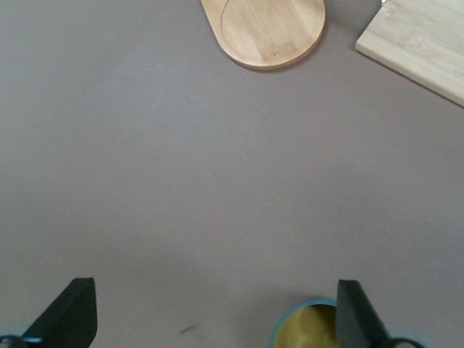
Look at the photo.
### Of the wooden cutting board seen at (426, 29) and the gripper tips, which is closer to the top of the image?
the wooden cutting board seen at (426, 29)

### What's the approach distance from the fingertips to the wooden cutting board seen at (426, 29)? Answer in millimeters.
312

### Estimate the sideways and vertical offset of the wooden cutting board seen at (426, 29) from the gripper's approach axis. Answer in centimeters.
right by 21.4 / up by 16.5

